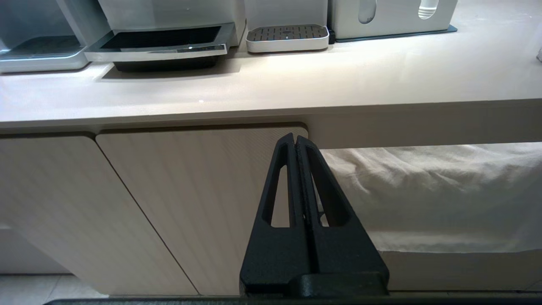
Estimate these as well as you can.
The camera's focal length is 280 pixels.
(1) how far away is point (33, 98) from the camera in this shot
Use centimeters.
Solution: 56.0
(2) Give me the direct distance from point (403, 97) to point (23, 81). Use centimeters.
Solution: 80.1
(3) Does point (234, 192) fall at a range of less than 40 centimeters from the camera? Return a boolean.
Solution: false
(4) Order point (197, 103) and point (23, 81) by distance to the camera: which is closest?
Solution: point (197, 103)
